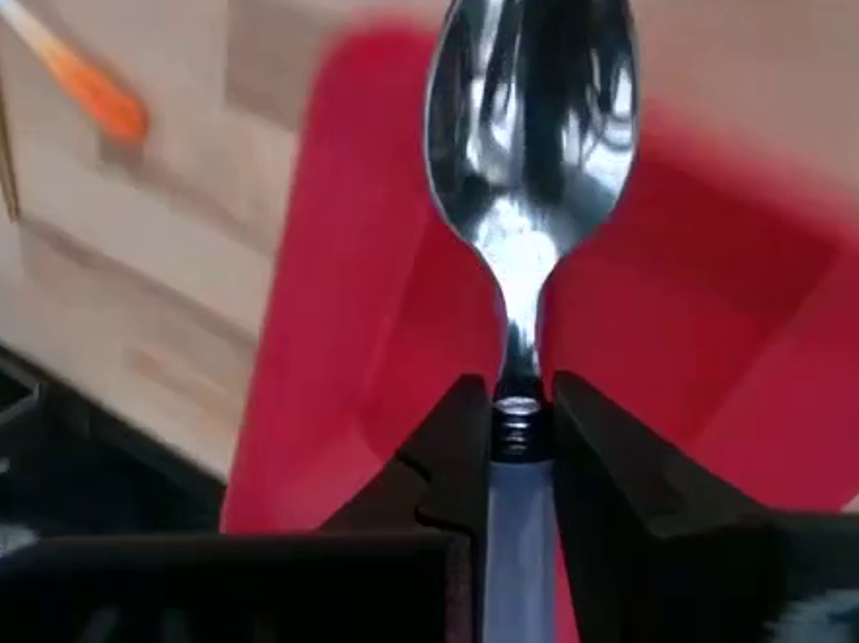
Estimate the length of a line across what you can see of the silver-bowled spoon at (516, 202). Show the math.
True size ≈ 3.0 cm
Edge pixels: (436, 202), (617, 202)
Size in pixels = 617 - 436 = 181 px
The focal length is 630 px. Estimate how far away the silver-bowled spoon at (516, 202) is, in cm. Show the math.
Depth = focal length * true size / size in pixels = 630 * 3.0 / 181 = 10.4 cm
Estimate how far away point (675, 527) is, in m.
0.059
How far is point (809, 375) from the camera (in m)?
0.176
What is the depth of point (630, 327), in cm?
19.3
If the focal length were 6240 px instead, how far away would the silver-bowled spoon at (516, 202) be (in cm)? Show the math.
Depth = focal length * true size / size in pixels = 6240 * 3.0 / 181 = 103.4 cm
